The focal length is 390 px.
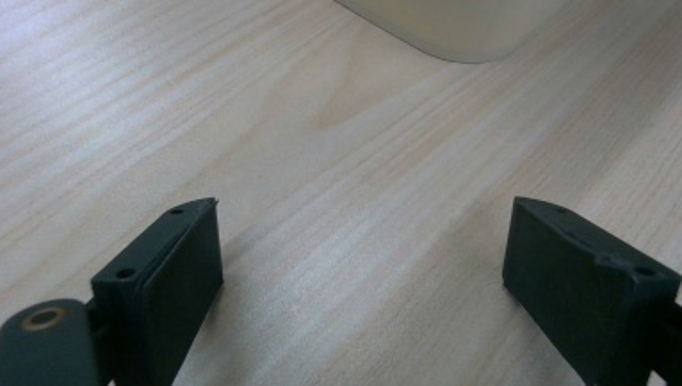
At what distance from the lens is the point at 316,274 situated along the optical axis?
0.105 metres

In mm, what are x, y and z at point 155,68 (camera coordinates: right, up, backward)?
(-69, 46, -141)

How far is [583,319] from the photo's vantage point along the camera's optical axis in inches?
2.67

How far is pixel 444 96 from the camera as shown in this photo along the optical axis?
0.457 ft

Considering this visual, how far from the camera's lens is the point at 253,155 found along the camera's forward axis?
124 millimetres

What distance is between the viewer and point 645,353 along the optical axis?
0.061m

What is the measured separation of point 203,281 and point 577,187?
4.46 inches

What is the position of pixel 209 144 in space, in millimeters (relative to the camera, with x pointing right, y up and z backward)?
(-43, 16, -125)

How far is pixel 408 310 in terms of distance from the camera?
10.2 centimetres

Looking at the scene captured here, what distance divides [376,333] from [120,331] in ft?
0.196

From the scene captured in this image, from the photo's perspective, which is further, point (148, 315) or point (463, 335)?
point (463, 335)

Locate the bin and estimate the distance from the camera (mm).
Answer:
(456, 18), 131 mm

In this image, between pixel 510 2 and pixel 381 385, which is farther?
pixel 510 2

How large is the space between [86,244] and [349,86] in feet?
0.321

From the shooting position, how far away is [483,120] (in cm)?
13.5

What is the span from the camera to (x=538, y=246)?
0.260 ft

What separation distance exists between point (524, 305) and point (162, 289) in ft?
0.269

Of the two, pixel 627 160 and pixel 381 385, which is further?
pixel 627 160
